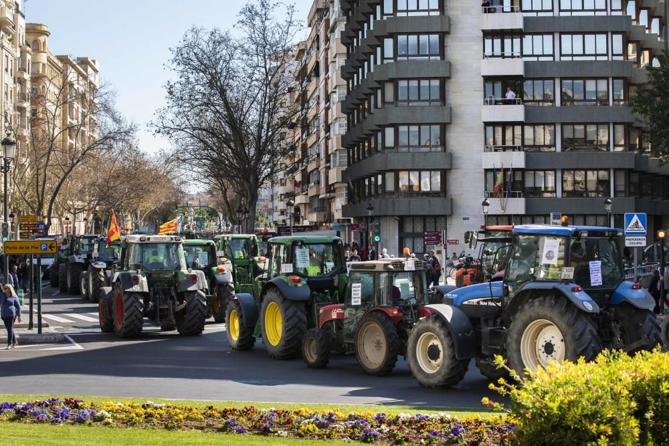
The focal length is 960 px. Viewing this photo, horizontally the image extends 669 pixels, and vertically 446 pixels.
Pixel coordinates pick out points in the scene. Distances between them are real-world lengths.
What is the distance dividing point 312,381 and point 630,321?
5575 mm

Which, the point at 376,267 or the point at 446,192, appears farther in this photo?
the point at 446,192

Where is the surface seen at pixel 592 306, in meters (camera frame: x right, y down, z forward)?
(3.61, 1.17, 13.46)

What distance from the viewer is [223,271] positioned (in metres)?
29.0

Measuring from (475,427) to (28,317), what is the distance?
2344 cm

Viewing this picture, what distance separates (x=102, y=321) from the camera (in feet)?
86.5

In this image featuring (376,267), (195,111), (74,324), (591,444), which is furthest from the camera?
(195,111)

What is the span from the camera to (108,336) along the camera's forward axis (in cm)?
2548

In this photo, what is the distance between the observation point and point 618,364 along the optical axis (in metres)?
7.45

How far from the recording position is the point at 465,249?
61625 millimetres

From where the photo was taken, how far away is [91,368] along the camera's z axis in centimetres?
1867

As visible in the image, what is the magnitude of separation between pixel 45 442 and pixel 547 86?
54700mm

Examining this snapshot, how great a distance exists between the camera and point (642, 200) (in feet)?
210

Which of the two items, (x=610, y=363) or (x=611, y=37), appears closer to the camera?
(x=610, y=363)

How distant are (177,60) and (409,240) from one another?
18.5 m

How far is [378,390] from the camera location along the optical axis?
1568 centimetres

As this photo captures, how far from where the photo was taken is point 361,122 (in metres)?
67.5

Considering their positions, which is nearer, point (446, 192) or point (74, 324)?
point (74, 324)

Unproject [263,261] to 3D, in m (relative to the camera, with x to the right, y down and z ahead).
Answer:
(-1.90, 1.03, 25.89)

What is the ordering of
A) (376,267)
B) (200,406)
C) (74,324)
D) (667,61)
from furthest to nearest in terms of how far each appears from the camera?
(667,61)
(74,324)
(376,267)
(200,406)

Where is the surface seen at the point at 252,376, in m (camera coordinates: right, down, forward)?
(-1.50, 2.81, 17.64)

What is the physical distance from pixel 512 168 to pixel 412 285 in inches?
1746

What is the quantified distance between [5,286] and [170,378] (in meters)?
7.71
